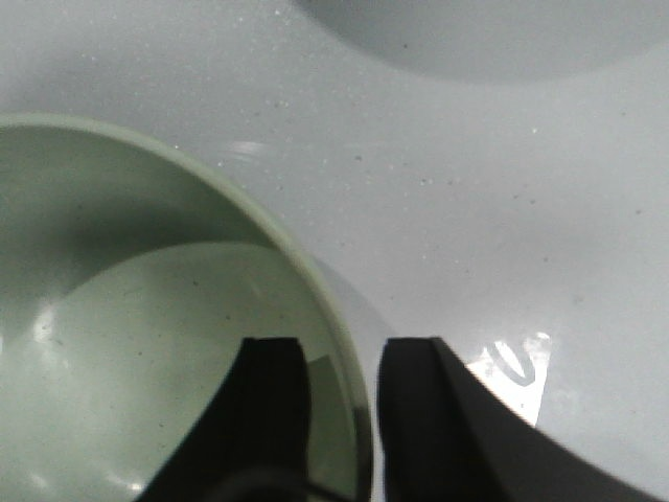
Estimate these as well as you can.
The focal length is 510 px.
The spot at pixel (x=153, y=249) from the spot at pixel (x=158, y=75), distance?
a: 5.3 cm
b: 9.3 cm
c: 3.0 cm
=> a: 5.3 cm
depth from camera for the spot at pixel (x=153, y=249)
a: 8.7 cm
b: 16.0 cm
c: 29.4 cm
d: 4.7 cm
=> b: 16.0 cm
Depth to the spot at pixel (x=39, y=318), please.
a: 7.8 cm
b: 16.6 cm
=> b: 16.6 cm
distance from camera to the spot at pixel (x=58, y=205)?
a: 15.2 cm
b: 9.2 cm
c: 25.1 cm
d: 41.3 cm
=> a: 15.2 cm
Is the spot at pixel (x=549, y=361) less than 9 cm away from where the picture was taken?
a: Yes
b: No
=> b: No
